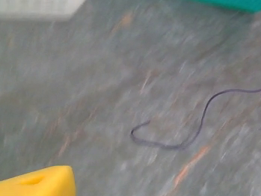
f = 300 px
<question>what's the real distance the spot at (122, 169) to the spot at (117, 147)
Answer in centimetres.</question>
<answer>2.0</answer>
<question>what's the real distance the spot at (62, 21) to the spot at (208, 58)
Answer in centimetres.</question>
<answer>17.1</answer>
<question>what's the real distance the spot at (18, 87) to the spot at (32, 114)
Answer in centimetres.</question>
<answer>2.8</answer>
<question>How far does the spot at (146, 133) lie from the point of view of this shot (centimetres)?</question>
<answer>28.1</answer>
